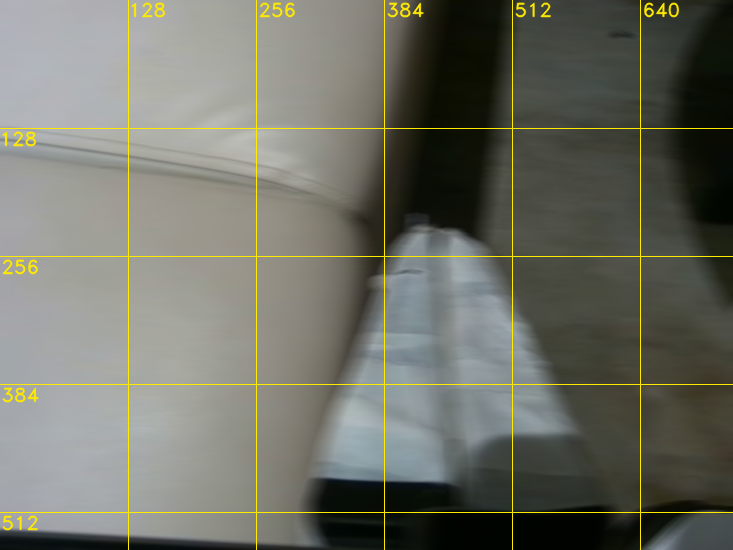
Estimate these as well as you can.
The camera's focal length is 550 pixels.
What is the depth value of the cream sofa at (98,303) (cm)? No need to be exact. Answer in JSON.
{"estimate_cm": 28}

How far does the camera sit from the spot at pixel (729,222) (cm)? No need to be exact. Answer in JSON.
{"estimate_cm": 76}

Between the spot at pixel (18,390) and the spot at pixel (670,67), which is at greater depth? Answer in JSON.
{"estimate": "spot at pixel (670,67)"}

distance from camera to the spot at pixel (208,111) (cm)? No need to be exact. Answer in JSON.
{"estimate_cm": 33}

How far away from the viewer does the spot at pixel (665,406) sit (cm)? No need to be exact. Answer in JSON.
{"estimate_cm": 67}

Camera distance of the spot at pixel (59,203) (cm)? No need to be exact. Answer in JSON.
{"estimate_cm": 31}

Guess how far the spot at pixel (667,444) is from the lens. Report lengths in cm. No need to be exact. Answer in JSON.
{"estimate_cm": 65}

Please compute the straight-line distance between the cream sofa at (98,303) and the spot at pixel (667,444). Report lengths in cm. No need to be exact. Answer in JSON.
{"estimate_cm": 66}

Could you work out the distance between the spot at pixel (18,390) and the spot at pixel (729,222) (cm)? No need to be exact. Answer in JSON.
{"estimate_cm": 85}

